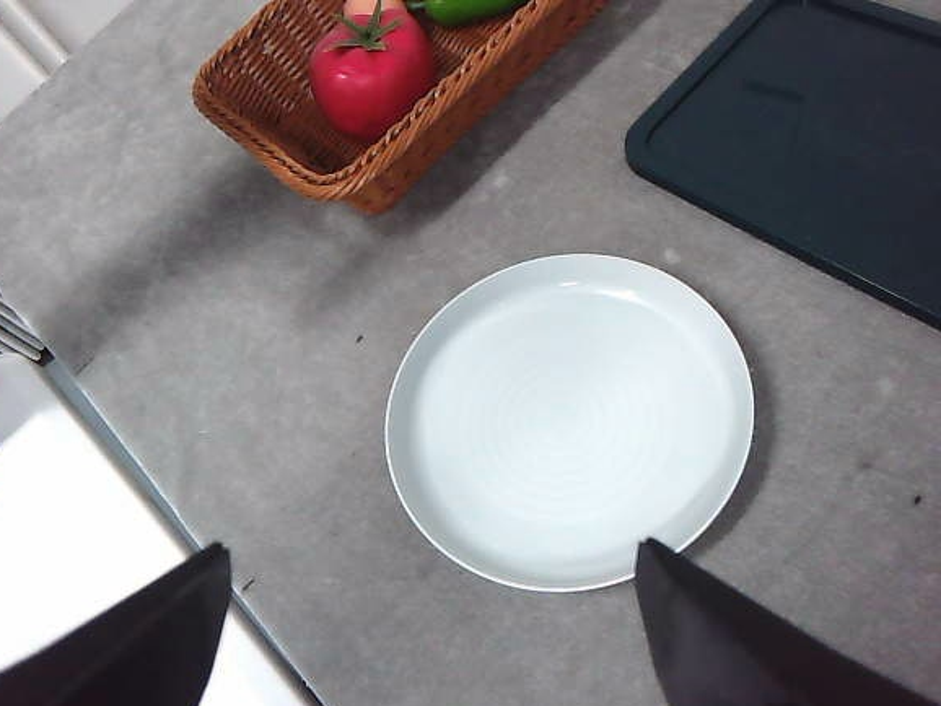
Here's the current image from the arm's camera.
Measured from the camera, the closer of the plate and the tomato is the plate.
Edge to edge, the plate spans 18.6 cm.
Seen from the camera, the tray lies at a depth of 40.5 cm.
